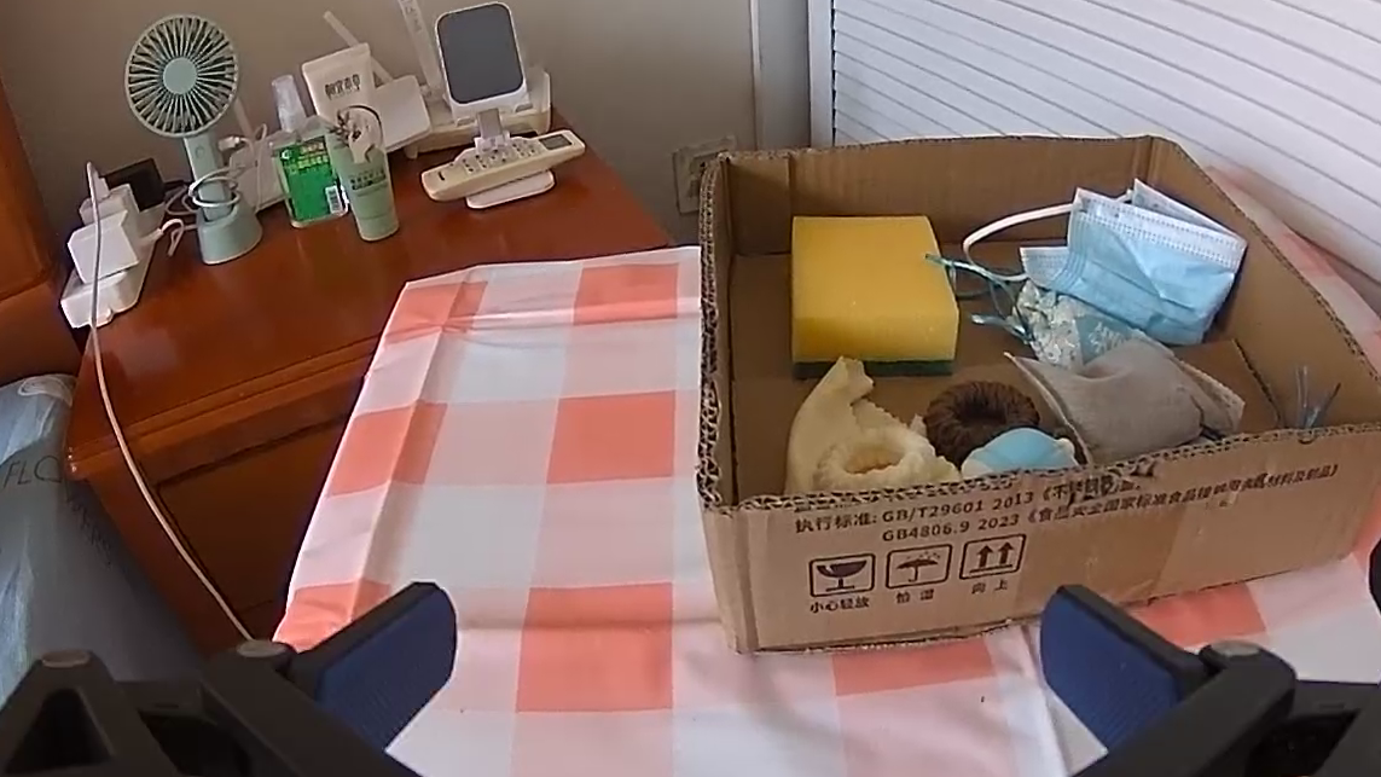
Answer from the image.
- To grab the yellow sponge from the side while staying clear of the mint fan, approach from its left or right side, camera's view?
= right
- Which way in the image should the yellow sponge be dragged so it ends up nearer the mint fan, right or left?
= left
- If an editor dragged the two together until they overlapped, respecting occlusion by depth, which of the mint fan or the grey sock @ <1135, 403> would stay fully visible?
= the grey sock
